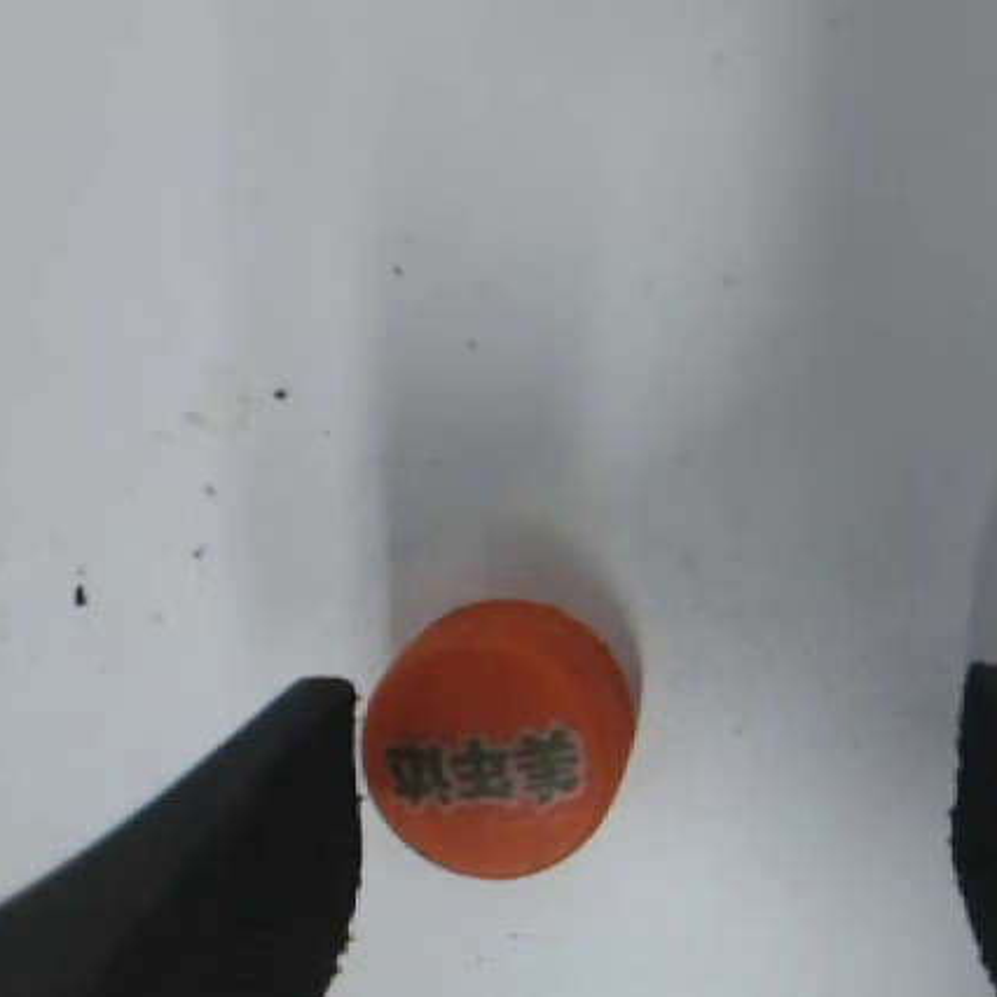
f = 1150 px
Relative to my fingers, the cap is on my left.
